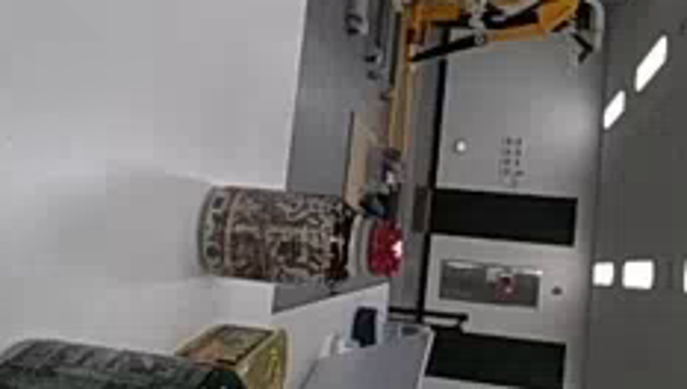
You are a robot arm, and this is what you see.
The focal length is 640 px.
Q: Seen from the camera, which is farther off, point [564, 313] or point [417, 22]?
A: point [564, 313]
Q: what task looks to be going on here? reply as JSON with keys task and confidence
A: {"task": "possibly picking up or moving containers on a white table", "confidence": "low"}
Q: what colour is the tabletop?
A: white
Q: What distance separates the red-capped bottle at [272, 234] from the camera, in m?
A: 0.42
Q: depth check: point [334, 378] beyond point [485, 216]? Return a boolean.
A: false
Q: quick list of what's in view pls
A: patterned container, dark container, yellowish box, white table, yellow robot arm or machine, ceiling lights
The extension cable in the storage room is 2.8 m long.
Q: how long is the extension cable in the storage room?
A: The extension cable in the storage room is 2.8 m long.
